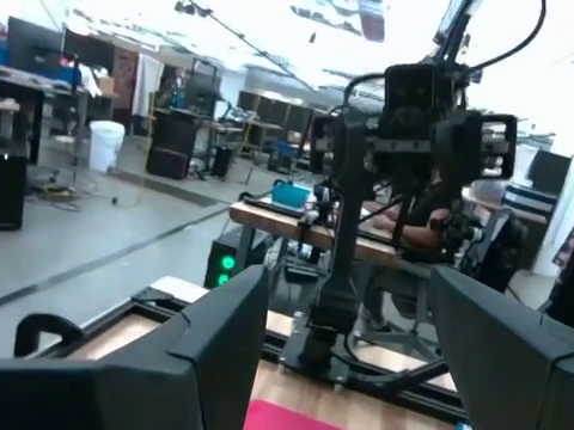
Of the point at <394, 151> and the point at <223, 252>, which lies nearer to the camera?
The point at <394, 151>
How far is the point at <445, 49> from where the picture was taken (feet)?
5.9 ft
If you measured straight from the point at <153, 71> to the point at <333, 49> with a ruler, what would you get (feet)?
7.9 ft
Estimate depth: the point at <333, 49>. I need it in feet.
16.2 ft
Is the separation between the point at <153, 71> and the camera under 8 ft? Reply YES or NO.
NO
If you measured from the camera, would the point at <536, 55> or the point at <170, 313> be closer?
The point at <170, 313>
